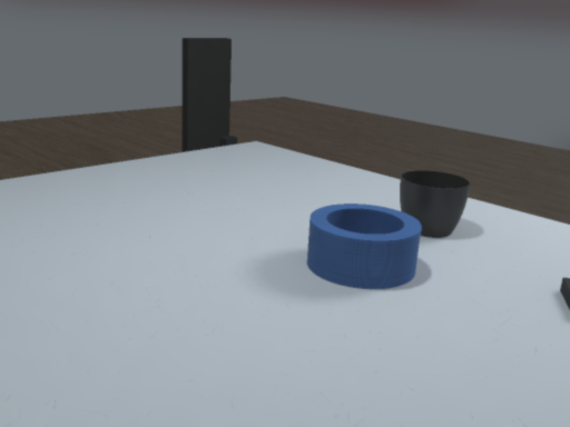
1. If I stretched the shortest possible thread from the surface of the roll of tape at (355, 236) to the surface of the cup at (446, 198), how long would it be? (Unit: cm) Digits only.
5.8
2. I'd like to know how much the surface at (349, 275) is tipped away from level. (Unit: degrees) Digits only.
90
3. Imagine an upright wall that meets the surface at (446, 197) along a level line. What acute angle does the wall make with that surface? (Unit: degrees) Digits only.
2
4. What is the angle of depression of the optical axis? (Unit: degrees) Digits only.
19
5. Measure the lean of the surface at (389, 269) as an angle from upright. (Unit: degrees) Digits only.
0
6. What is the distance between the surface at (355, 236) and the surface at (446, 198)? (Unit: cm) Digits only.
17.0
